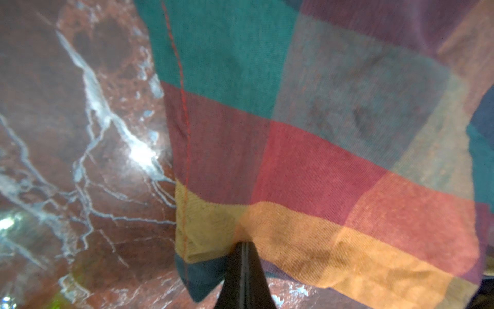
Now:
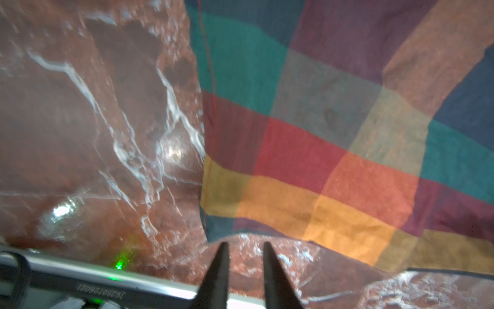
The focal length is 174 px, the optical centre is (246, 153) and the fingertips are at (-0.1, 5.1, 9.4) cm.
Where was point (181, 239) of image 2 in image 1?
[129, 298]
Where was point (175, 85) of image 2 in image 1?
[98, 65]
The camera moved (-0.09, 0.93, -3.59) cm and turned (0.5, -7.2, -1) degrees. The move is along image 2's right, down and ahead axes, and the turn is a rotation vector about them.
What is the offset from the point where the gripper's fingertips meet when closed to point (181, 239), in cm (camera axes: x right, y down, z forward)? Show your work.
Match in image 1: (129, 298)
Lens distortion: small
With the camera's turn undone = (129, 298) rotated by (-0.5, 7.2, 1) degrees = (155, 288)
Parallax in y = 288 − 239 = 49 px
Pixels from centre = 288 − 153 = 135 px
Depth = (focal length × move down − pixels from centre × move ahead) / parallax = (174 × 0.93 − 135 × (-3.59)) / 49 = (161.82 − (-484.65)) / 49 = 646.47 / 49 = 13.2 cm
Right of the camera ≈ -5.0 cm
Down from the camera ≈ 6.1 cm
From the fingertips = (right, down, depth) − fingertips = (-5.0, 6.1, 13.2) − (-0.1, 5.1, 9.4) = (-4.9, 1.0, 3.8) cm
Between the fingers? no
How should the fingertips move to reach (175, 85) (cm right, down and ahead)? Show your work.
Match in image 1: (98, 65)
Lens distortion: small
With the camera's turn undone = (98, 65) rotated by (-0.5, 7.2, 1) degrees = (134, 72)
Parallax in x = 134 − 175 = -41 px
Pixels from centre = 134 − 246 = -112 px
Depth = (focal length × move right − pixels from centre × move ahead) / parallax = (174 × (-0.09) − (-112) × (-3.59)) / (-41) = (-15.66 − 402.08) / (-41) = -417.74 / (-41) = 10.2 cm
Right of the camera ≈ -4.1 cm
Down from the camera ≈ -3.8 cm
From the fingertips = (right, down, depth) − fingertips = (-4.1, -3.8, 10.2) − (-0.1, 5.1, 9.4) = (-4.0, -8.9, 0.8) cm
Between the fingers? no
